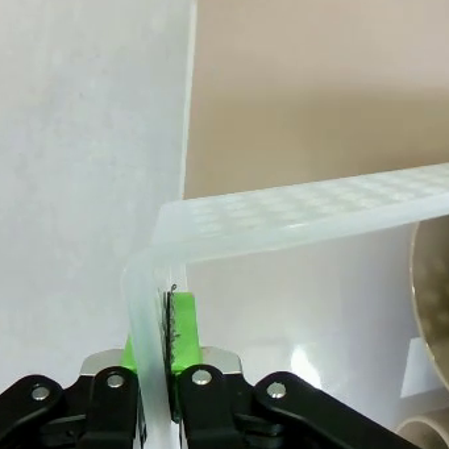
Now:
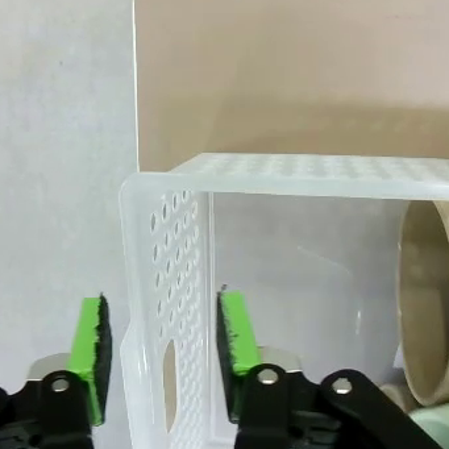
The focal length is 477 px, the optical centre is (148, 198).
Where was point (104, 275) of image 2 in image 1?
[105, 307]
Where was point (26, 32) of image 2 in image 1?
[50, 62]
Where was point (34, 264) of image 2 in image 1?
[37, 292]
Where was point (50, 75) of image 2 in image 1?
[70, 106]
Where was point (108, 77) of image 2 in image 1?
[126, 112]
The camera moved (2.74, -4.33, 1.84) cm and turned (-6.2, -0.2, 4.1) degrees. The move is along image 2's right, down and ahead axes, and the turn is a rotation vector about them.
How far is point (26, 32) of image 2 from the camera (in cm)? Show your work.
Same point in image 1: (50, 62)
Lens distortion: too large to triangulate
Depth by eye ≈ 117.1 cm
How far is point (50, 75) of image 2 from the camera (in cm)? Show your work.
Same point in image 1: (70, 106)
Lens distortion: too large to triangulate
Depth by eye ≈ 119.2 cm
